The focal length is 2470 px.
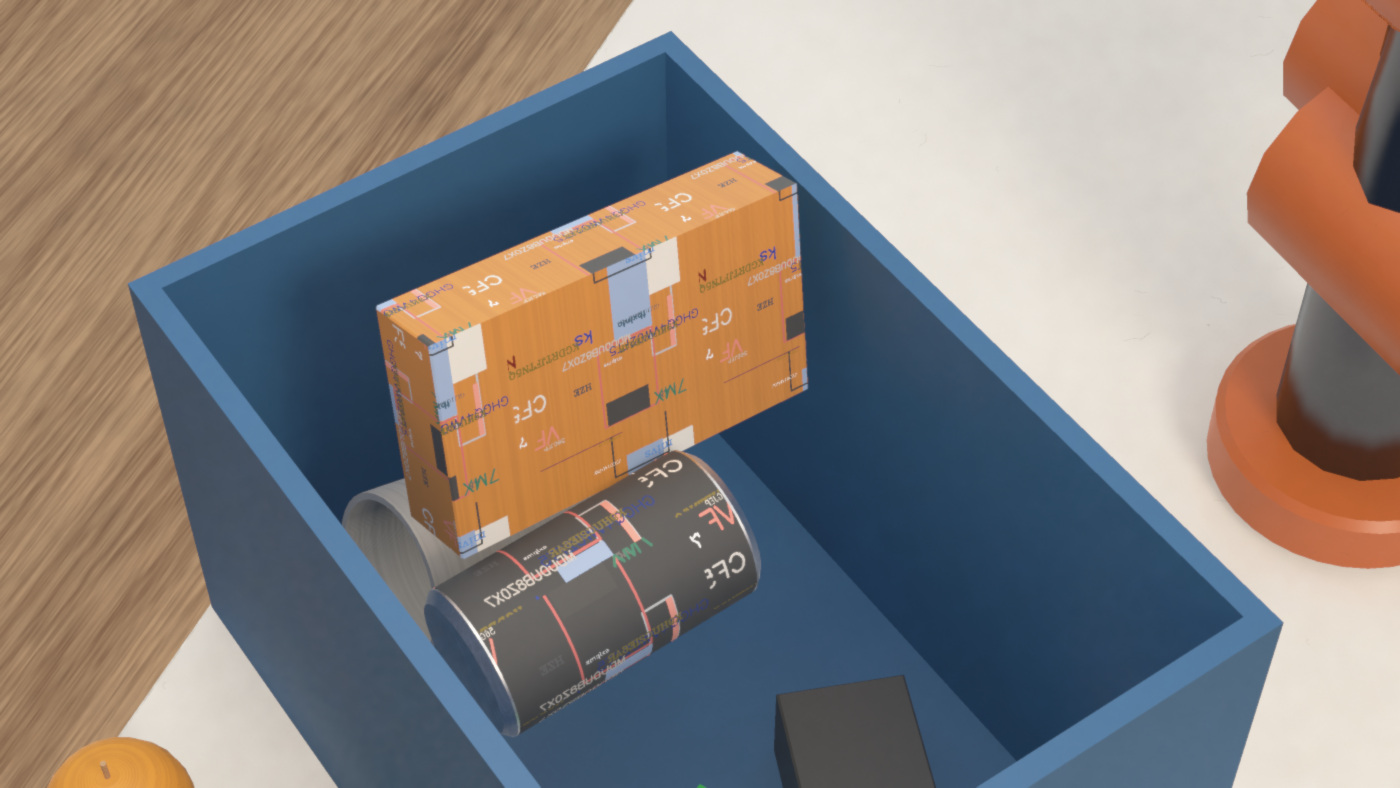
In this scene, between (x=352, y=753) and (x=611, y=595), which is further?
(x=352, y=753)

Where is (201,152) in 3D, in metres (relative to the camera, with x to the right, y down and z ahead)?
(-0.469, -0.227, 2.325)

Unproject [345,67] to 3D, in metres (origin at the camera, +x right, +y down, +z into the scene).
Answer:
(-0.344, -0.317, 2.401)

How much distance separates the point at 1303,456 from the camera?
115.5cm

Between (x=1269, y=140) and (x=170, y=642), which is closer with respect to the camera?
(x=1269, y=140)

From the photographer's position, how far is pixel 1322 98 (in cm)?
106.1

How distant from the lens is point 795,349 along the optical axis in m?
1.02

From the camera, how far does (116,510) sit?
2.05m

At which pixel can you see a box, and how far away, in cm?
(595,350), 95.3 cm

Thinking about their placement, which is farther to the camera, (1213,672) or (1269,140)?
(1269,140)

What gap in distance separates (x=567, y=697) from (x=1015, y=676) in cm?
20.6

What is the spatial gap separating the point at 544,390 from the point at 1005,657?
24.3cm

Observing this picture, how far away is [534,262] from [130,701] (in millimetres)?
1095

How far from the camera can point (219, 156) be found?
2322 mm

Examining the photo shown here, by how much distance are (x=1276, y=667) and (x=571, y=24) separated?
1.46 metres

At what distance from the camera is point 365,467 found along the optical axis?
1.13 m

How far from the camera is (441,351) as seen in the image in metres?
0.91

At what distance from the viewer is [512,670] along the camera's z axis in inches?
36.81
